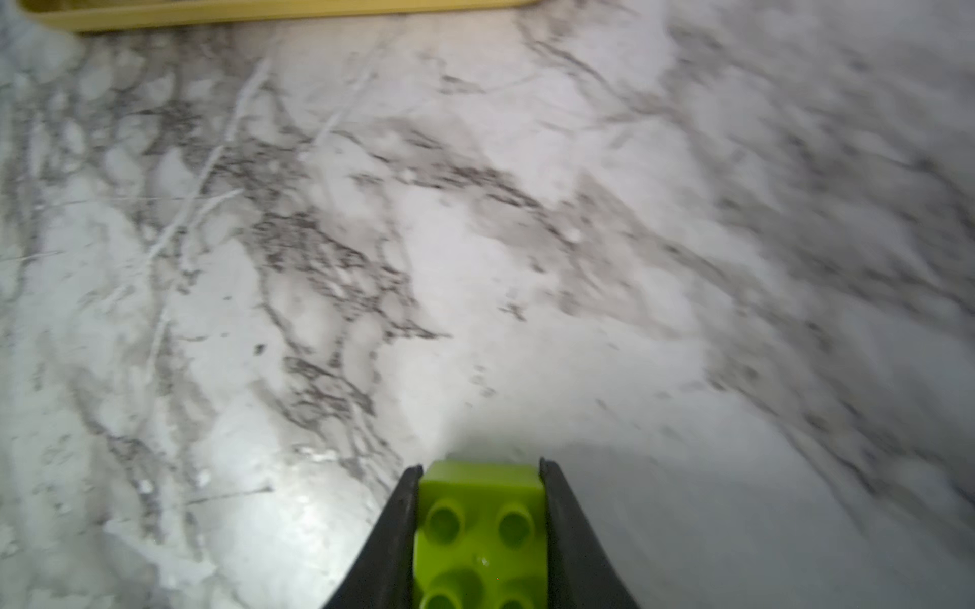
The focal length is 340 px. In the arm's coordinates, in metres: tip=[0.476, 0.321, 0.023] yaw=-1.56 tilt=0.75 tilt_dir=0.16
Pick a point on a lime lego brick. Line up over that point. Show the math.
Lime lego brick: pixel (480, 527)
Going straight down, the gripper lands at: (478, 489)
Gap right in the image ≈ 0.004 m
Gap up in the image ≈ -0.003 m
Image right, in the arm's axes = (cos(yaw), sin(yaw)) = (cos(-1.56), sin(-1.56)) = (0.011, -1.000)
Image up, in the arm's axes = (-sin(yaw), cos(yaw)) = (1.000, 0.011)
Move = gap right × image right + gap up × image up = 0.004 × (0.011, -1.000) + (-0.003) × (1.000, 0.011) = (-0.003, -0.004) m
Goal = tip + move = (0.476, 0.321) + (-0.003, -0.004) = (0.473, 0.317) m
Length of the move = √((-0.003)² + (-0.004)²) = 0.005 m
Already lined up (within 0.02 m)? 0.005 < 0.02, so yes
